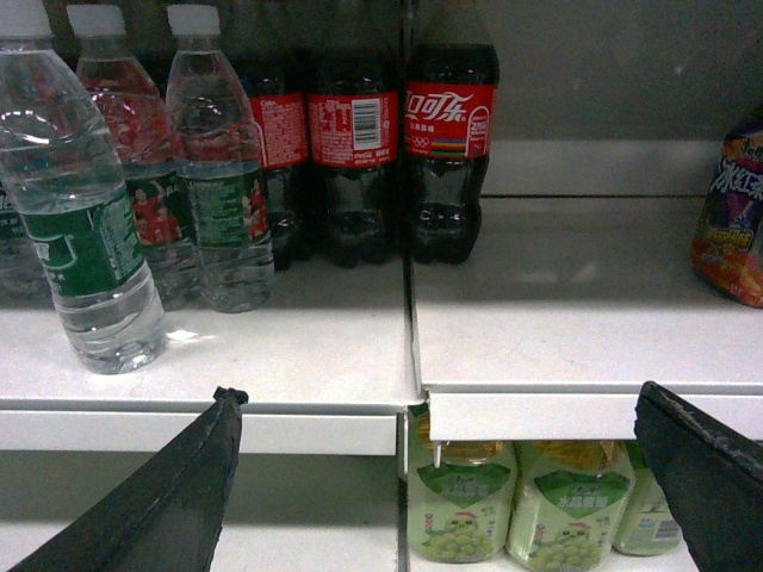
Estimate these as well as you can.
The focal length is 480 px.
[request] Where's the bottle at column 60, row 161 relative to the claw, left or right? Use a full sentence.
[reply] The lateral correction needed for the bottle at column 60, row 161 is to the left.
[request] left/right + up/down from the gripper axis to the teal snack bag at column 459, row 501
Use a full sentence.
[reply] Move the gripper 0.050 m to the right and 0.295 m down.
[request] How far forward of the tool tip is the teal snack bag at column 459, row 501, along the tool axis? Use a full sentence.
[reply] The along-axis distance from the fingertips to the teal snack bag at column 459, row 501 works out to 0.194 m.
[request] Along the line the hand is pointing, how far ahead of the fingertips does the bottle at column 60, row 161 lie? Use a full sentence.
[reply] The forward offset of the bottle at column 60, row 161 from the gripper's fingertips along the tool axis is 0.184 m.
